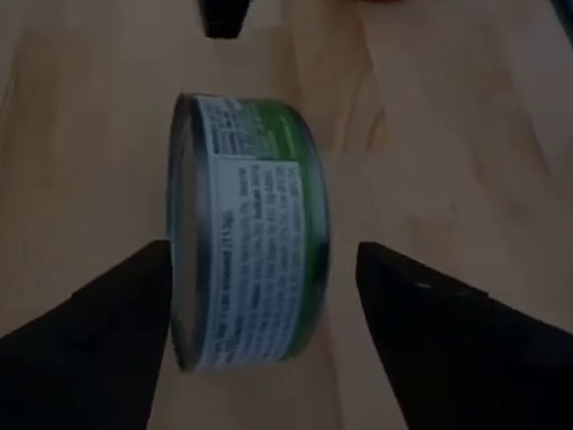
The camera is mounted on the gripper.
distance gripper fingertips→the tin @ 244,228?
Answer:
About 1.3 cm straight-line.
